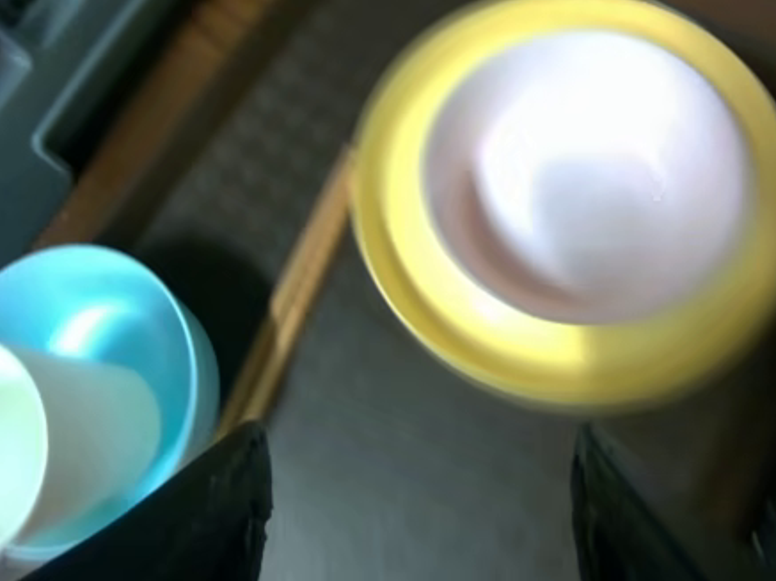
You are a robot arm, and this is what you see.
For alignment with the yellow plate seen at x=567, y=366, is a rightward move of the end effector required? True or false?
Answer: true
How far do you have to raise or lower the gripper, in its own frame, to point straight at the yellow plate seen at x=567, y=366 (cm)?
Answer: down by 6.5
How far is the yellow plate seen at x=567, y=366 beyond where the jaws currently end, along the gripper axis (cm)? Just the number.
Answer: 12.3
